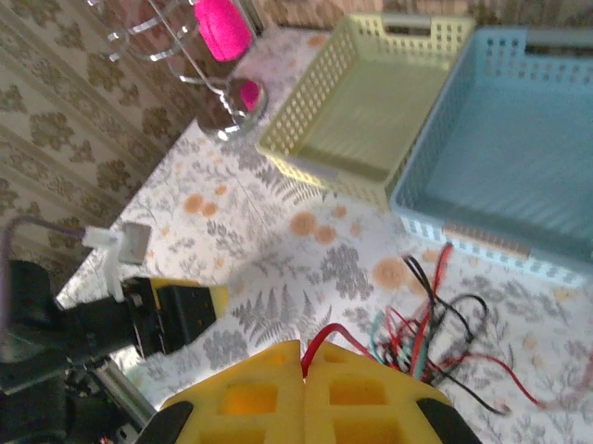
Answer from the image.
- farther object (the yellow-green basket located at (371, 103) | the spot at pixel (325, 263)): The yellow-green basket located at (371, 103)
- the light blue basket located at (519, 139) distance from lens: 18.5 inches
- the spot at pixel (429, 63) camera range: 22.6 inches
- camera range to the spot at pixel (196, 62): 30.8 inches
- the spot at pixel (465, 19) z distance from camera: 19.2 inches
- the spot at pixel (296, 224) depth: 21.1 inches
- distance from the light blue basket located at (519, 139) to the yellow-green basket located at (371, 103): 8.8 inches
